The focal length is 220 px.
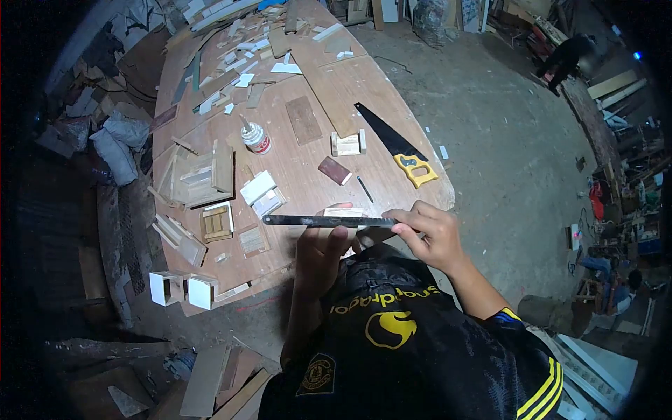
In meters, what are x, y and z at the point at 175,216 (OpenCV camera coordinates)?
(-0.752, -0.004, 0.717)

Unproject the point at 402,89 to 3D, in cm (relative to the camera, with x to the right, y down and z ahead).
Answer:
(47.5, -110.7, 158.3)

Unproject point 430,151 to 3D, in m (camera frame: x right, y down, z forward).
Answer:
(0.315, -0.250, 0.750)

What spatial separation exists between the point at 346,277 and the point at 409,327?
0.240 metres

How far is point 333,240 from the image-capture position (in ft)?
0.855

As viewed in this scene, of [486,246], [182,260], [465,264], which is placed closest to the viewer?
[465,264]

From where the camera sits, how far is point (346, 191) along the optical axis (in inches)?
28.79

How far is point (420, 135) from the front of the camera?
75.2 cm

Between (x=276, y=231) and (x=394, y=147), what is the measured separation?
0.514m

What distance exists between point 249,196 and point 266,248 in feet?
0.601

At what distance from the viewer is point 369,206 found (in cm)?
72.3

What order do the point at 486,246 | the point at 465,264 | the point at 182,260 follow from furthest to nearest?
the point at 486,246, the point at 182,260, the point at 465,264

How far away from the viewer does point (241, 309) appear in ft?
4.386

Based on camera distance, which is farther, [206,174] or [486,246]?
[486,246]

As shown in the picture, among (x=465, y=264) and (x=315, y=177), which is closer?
(x=465, y=264)

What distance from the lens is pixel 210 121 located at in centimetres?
77.3

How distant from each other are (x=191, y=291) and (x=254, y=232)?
34.1 centimetres

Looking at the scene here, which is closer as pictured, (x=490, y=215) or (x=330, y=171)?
(x=330, y=171)

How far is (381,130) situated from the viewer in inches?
29.69

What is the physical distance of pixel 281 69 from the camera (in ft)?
2.601

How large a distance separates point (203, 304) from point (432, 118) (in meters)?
1.933

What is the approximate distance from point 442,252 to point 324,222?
0.576 feet

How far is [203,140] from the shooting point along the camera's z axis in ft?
2.530
